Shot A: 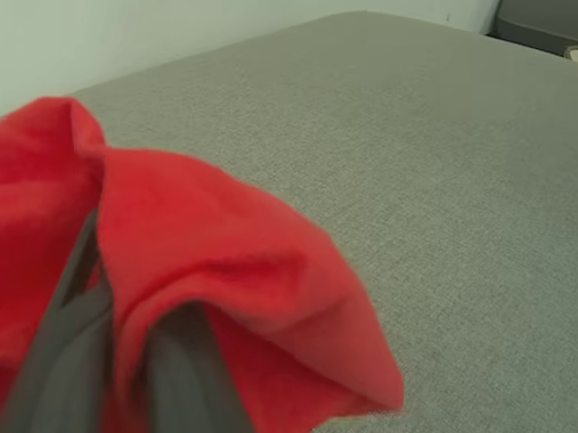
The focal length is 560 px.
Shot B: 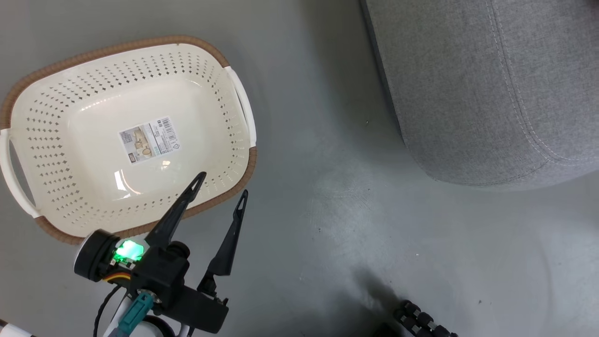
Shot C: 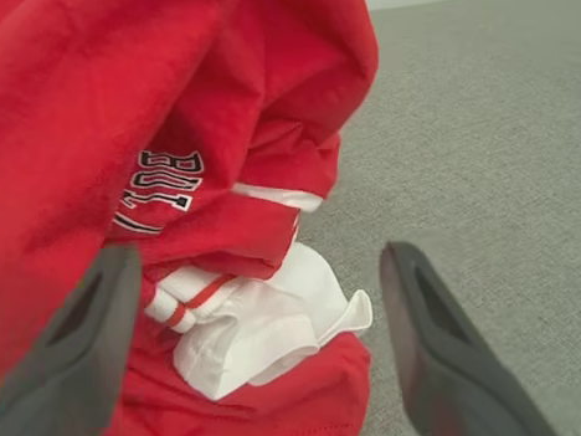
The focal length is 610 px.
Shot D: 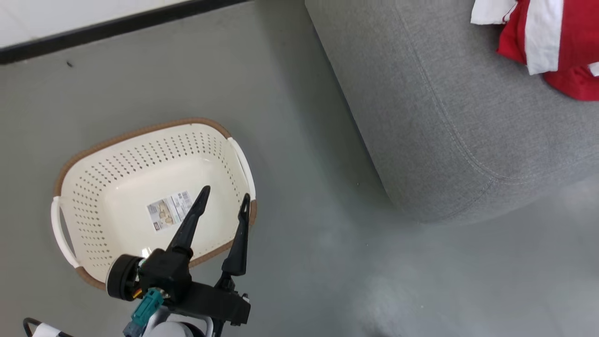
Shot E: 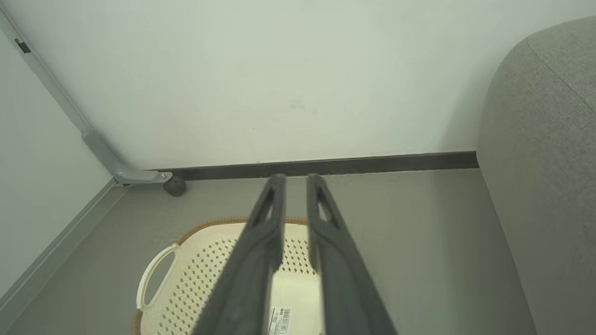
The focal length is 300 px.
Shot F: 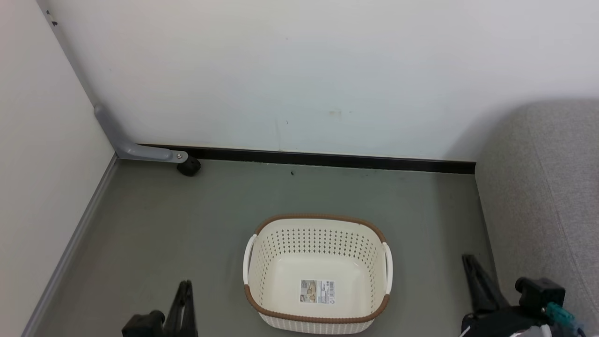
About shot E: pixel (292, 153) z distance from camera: 779 mm
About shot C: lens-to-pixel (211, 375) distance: 194 mm
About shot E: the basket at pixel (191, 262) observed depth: 556 mm
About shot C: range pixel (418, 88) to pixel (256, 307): 343 mm
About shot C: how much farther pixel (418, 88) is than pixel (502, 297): 188 mm
